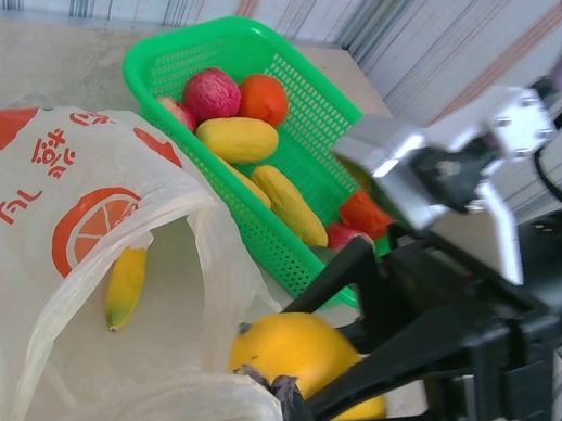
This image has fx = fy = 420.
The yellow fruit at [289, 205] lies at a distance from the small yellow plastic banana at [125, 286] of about 8.5 inches.
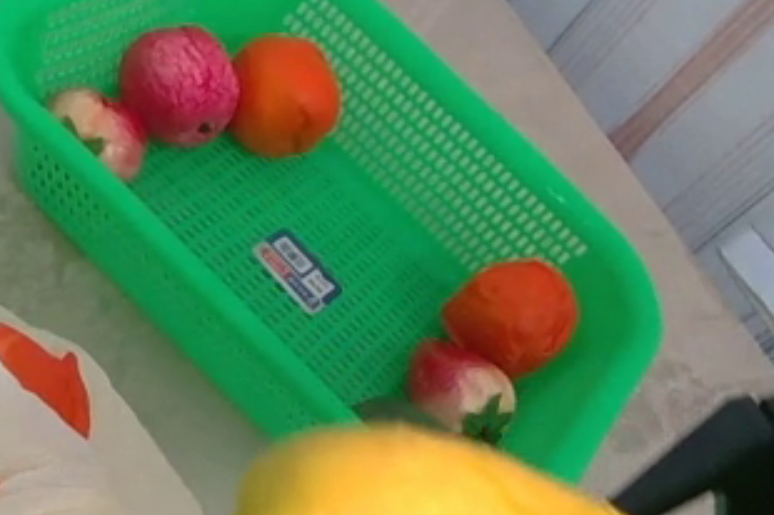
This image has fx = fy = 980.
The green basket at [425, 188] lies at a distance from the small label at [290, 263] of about 4.4 inches.
